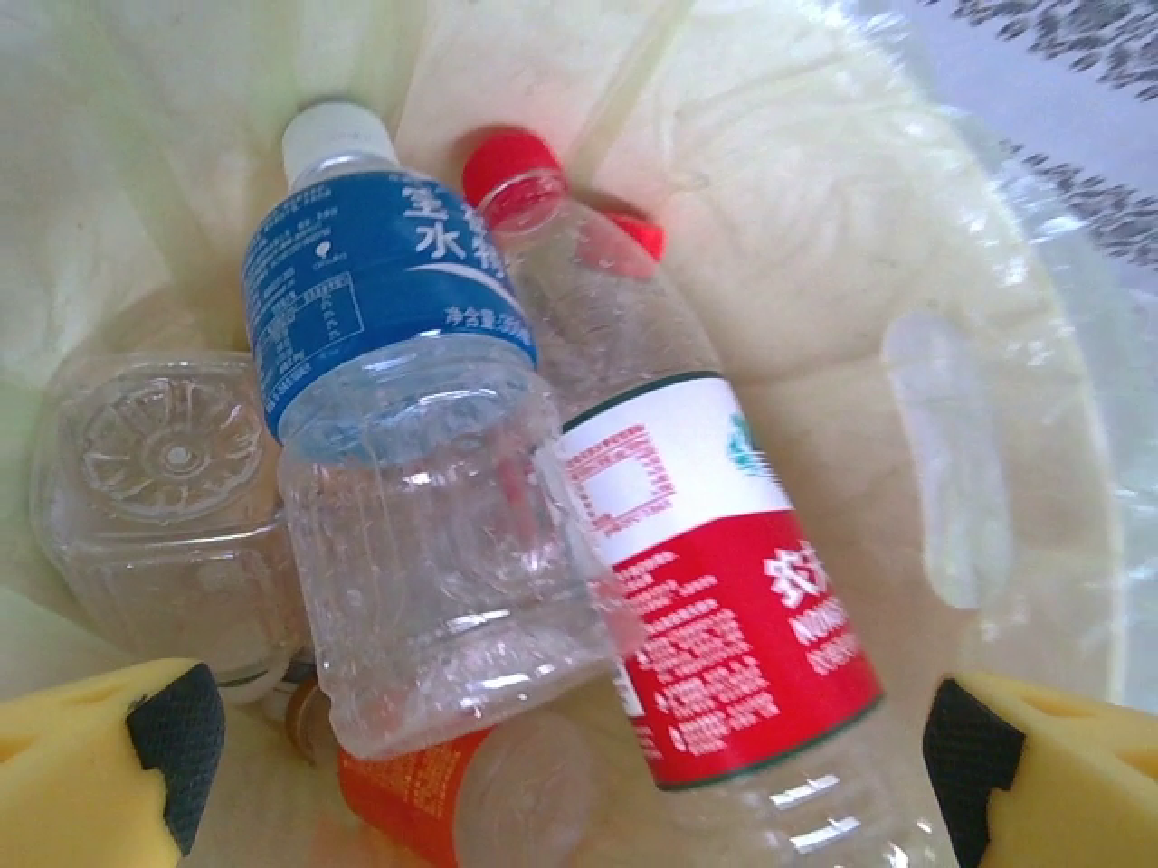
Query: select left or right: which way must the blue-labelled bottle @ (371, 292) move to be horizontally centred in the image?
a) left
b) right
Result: b) right
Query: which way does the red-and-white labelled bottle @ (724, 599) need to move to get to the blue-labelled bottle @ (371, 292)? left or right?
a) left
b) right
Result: a) left
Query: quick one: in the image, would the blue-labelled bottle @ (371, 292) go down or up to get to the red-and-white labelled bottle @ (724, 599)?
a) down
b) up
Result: a) down
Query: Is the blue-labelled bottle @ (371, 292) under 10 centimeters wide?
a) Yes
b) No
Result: a) Yes
